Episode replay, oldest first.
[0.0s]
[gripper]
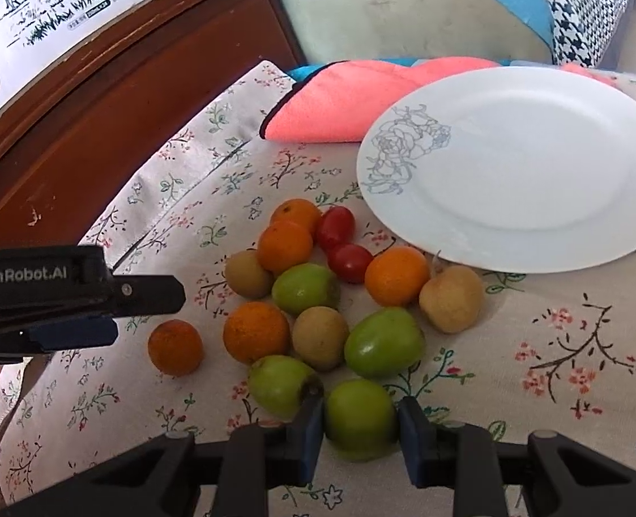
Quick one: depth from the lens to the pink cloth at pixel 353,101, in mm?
330
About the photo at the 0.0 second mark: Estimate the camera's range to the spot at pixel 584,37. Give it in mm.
382
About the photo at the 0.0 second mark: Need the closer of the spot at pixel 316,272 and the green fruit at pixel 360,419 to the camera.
green fruit at pixel 360,419
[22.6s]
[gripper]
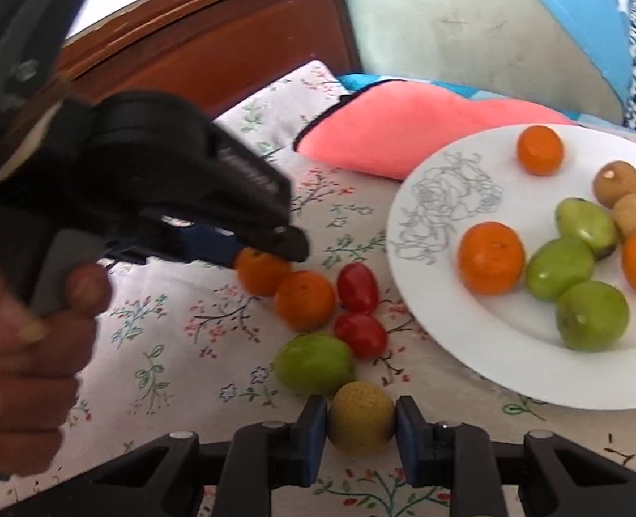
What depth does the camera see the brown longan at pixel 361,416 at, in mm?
124
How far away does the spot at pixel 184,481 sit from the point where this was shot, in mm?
72
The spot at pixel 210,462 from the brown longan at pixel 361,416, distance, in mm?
55
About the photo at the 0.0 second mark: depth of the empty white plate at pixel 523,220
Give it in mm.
204
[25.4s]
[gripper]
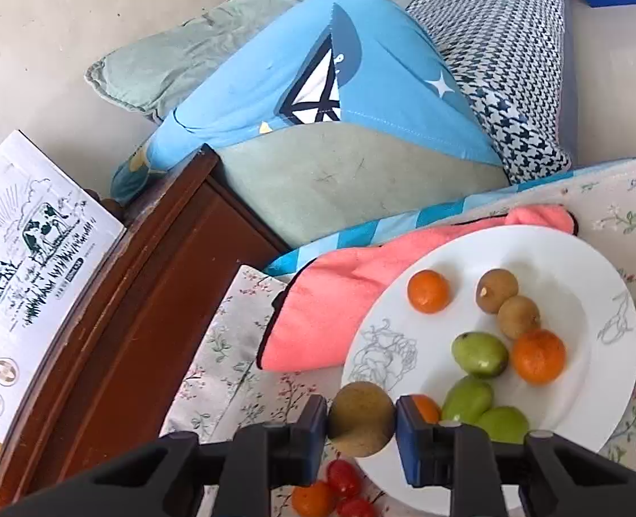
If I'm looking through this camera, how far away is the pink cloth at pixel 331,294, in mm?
375
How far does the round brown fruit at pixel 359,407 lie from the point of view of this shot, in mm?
125
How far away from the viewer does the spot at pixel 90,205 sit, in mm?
463
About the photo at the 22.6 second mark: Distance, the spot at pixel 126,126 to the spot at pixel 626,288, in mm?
218
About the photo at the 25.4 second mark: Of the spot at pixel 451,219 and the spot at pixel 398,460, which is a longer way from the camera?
spot at pixel 451,219
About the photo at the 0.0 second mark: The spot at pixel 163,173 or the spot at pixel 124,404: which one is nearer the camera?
spot at pixel 124,404
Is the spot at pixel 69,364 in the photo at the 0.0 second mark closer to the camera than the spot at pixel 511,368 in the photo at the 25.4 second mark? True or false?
False
